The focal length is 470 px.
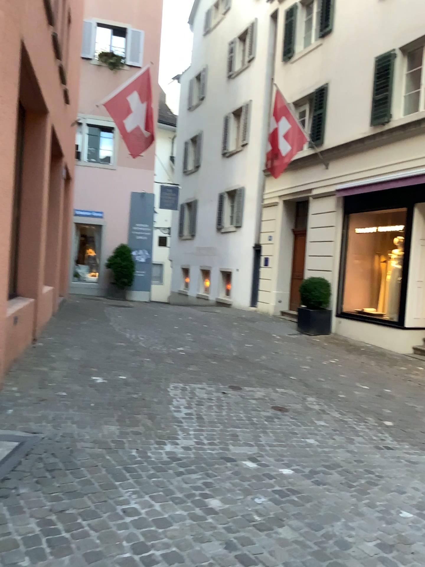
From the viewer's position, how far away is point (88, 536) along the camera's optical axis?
221cm

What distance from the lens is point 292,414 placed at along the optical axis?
16.1 ft

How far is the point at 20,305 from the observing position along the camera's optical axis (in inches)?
171

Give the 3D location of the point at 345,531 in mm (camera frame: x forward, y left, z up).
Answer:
(2625, -743, -1413)

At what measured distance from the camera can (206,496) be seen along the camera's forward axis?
2764 mm

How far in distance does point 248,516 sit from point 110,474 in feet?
2.82

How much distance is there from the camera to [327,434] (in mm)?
4398

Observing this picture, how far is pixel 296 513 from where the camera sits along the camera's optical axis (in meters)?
2.74

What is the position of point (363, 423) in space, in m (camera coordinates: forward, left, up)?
(4.97, -1.59, -1.53)

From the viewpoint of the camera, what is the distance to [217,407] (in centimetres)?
480

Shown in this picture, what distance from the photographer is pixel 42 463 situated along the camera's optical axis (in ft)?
9.50

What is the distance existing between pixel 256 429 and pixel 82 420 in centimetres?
153

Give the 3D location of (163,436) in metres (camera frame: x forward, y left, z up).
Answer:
(3.70, 0.38, -1.25)

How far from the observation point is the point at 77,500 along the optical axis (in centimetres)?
249
